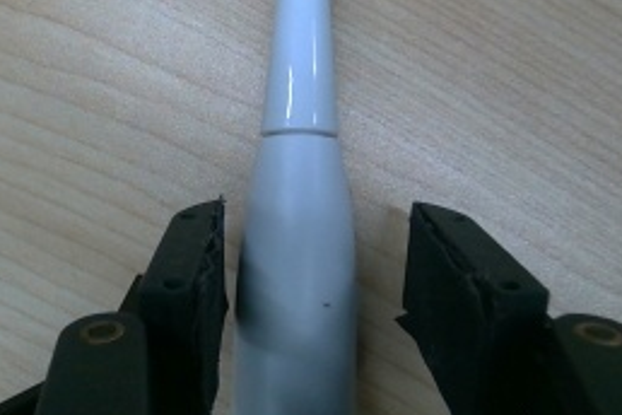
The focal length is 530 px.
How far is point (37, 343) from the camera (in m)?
0.123
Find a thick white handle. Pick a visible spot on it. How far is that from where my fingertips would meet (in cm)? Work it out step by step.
Where the fingertips would meet: at (313, 240), depth ≈ 11.2 cm
Thick white handle: at (295, 319), depth ≈ 8.3 cm
Forward = object depth - fingertip depth = 8.3 - 11.2 = -2.9 cm
Right of the fingertips ≈ -0.5 cm
Down from the fingertips ≈ 1.1 cm
Distance = sqrt(forward^2 + right^2 + down^2) = sqrt((-2.9)^2 + (-0.5)^2 + 1.1^2) = 3.1 cm
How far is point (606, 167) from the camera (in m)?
0.112
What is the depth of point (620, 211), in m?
0.112
